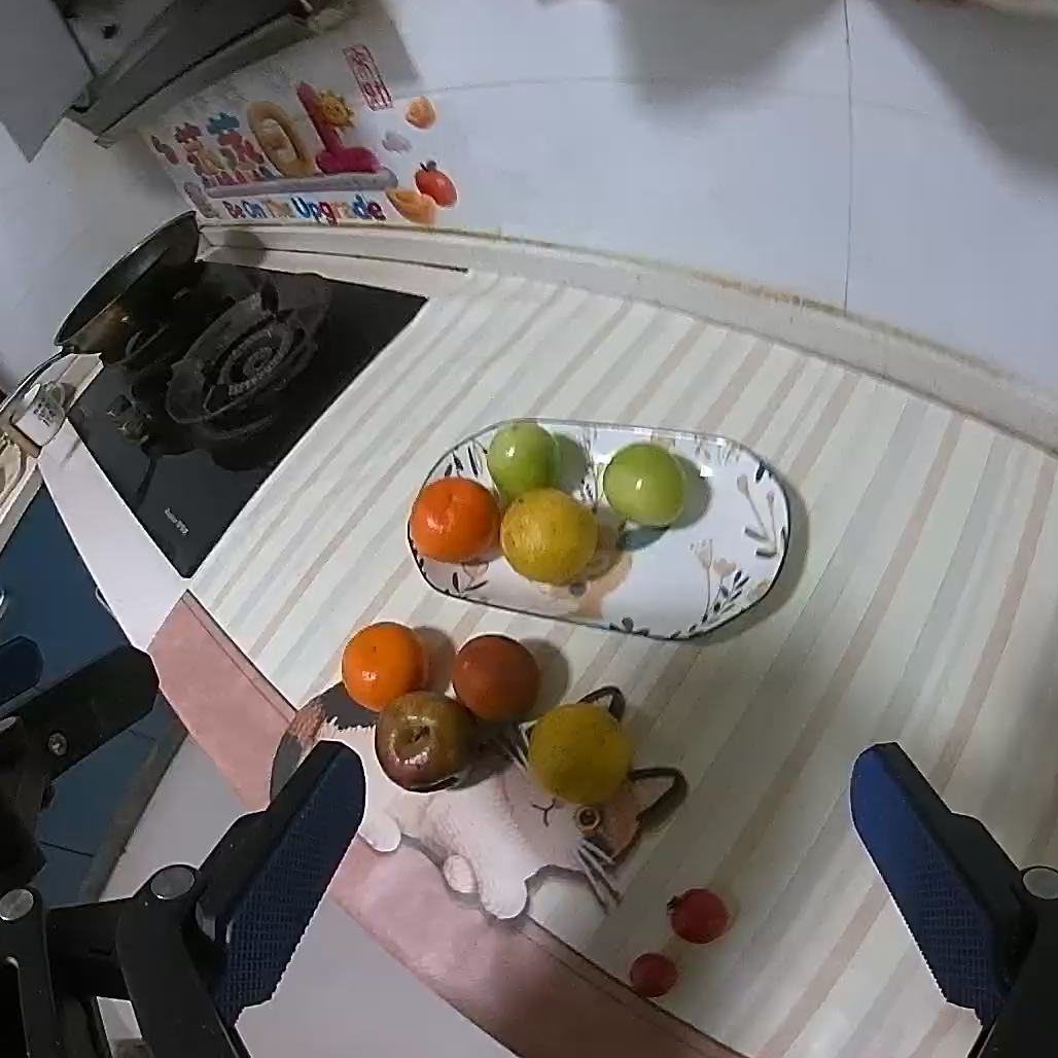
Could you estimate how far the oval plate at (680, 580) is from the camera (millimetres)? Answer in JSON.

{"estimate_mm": 424}

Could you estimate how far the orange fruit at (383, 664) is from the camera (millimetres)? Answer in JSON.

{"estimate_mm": 397}

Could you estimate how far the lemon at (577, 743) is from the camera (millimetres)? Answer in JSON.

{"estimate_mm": 344}

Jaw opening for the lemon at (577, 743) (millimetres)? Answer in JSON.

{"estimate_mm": 58}

